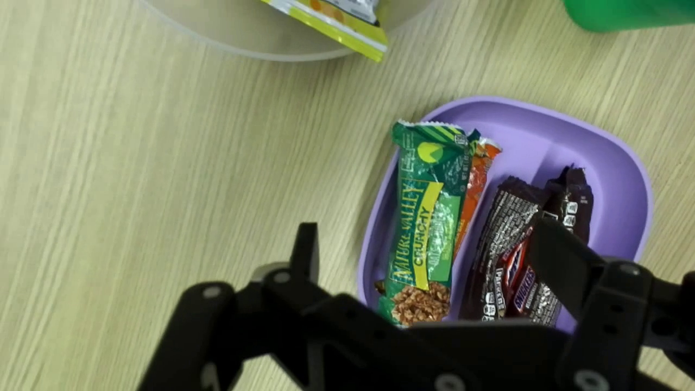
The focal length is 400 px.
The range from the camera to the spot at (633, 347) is 7.7 cm.
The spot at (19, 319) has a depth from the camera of 29.3 cm.
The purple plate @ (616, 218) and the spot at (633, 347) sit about 24.9 cm from each other.
